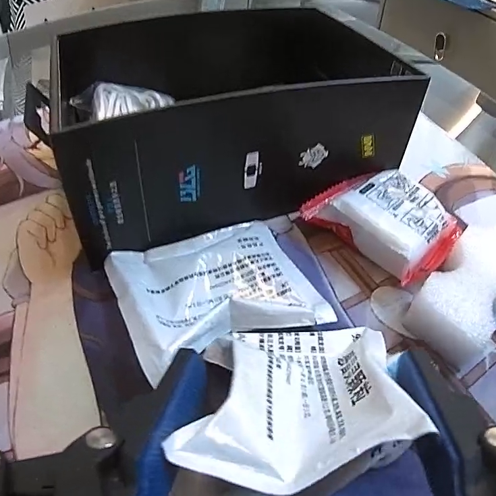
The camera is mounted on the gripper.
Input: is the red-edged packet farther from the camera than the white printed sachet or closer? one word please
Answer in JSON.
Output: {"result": "farther"}
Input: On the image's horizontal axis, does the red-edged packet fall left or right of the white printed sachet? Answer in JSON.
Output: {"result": "right"}
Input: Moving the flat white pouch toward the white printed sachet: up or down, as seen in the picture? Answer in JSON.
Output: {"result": "down"}
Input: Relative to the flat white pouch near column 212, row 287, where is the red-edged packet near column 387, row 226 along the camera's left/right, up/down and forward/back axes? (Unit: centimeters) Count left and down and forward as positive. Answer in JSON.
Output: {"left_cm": -7.7, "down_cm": -2.6, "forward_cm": 1.4}
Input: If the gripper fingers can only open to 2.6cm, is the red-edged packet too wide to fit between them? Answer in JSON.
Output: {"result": true}
